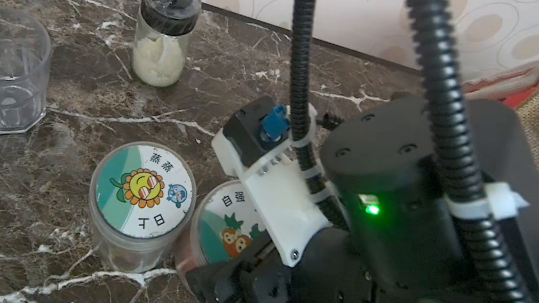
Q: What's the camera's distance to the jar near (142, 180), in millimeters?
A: 290 mm
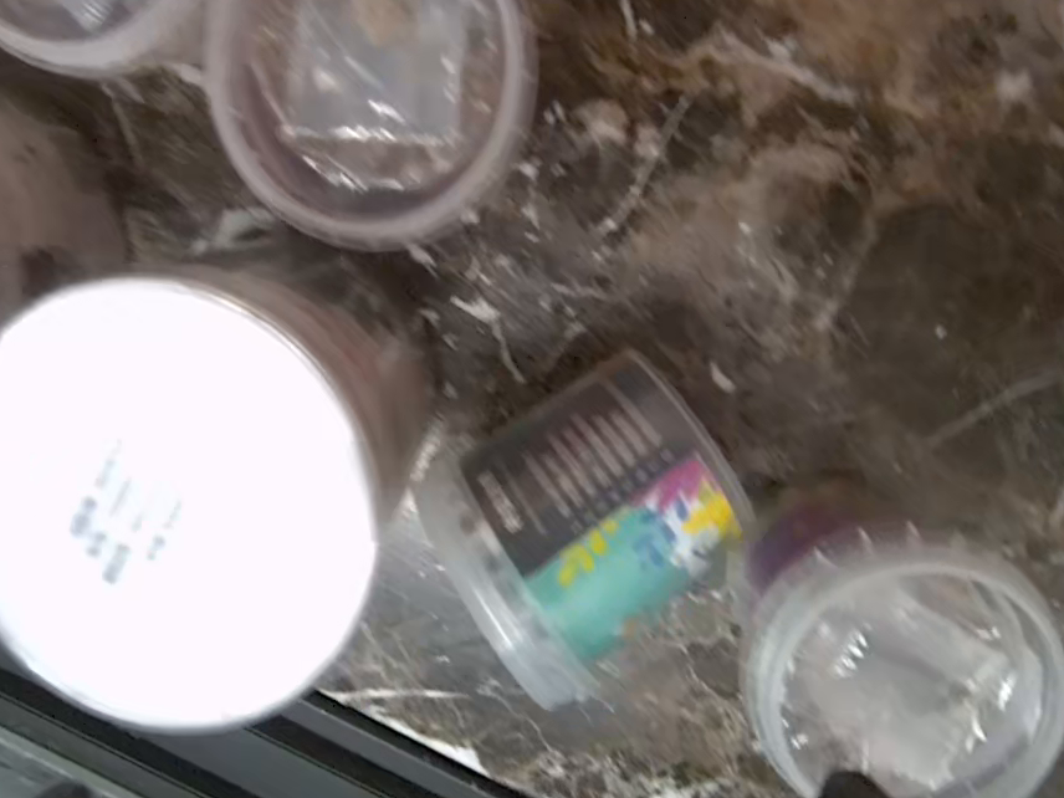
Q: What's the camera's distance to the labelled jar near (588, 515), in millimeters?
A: 195 mm
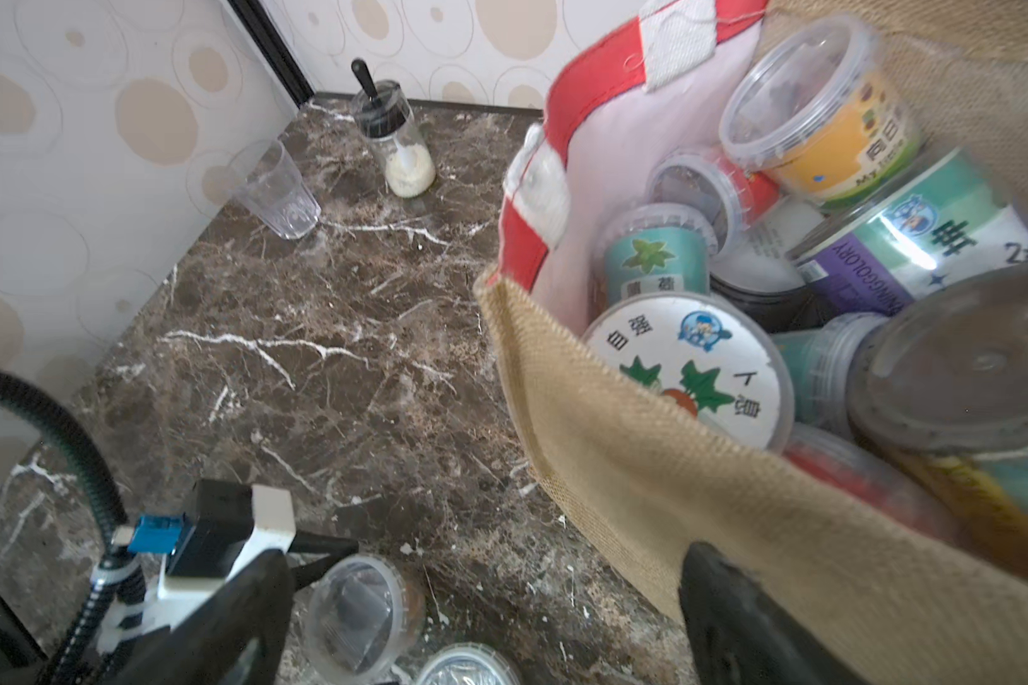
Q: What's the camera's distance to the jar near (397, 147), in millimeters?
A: 483 mm
